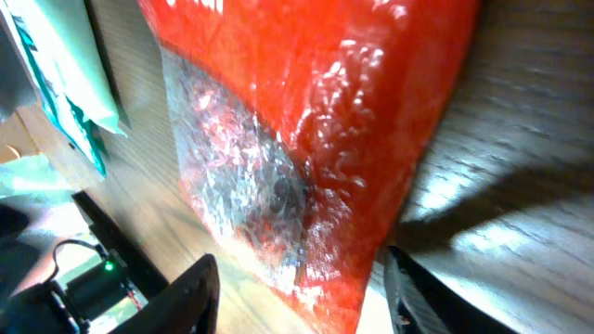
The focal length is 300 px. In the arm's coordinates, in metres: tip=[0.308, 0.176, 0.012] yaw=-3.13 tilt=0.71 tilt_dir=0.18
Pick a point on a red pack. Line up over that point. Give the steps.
Red pack: at (310, 82)
Where the gripper would land: (310, 260)
Offset right in the picture ≈ -0.004 m
Offset up in the picture ≈ 0.058 m
Picture right, in the arm's axes = (cos(yaw), sin(yaw)) = (cos(-3.13), sin(-3.13)) = (-1.000, -0.012)
Picture up, in the arm's axes = (-sin(yaw), cos(yaw)) = (0.012, -1.000)
Move = offset right · picture right + offset up · picture up = -0.004 · (-1.000, -0.012) + 0.058 · (0.012, -1.000) = (0.005, -0.058) m
Target = tip + move = (0.308, 0.176) + (0.005, -0.058) = (0.313, 0.118) m
Length of the move = √(0.005² + (-0.058)²) = 0.058 m
Already lined up (within 0.02 m)? 0.058 ≥ 0.02, so no
